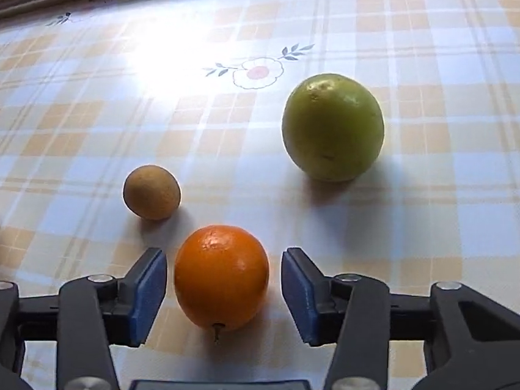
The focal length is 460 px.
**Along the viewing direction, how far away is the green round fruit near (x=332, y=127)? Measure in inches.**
7.1 in.

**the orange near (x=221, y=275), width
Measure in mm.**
32 mm.

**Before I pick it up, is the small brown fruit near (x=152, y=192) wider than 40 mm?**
No.

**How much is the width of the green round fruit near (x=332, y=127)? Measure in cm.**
4.7 cm.

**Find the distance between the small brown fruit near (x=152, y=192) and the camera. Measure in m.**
0.205 m.

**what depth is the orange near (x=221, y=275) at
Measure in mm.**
135 mm.

